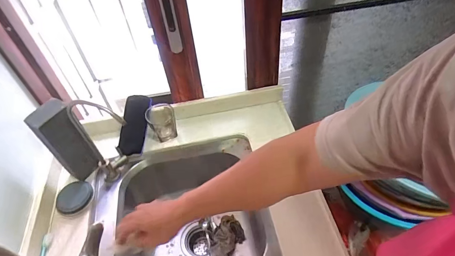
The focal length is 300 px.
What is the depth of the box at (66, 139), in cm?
67.8
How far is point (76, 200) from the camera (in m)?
0.690
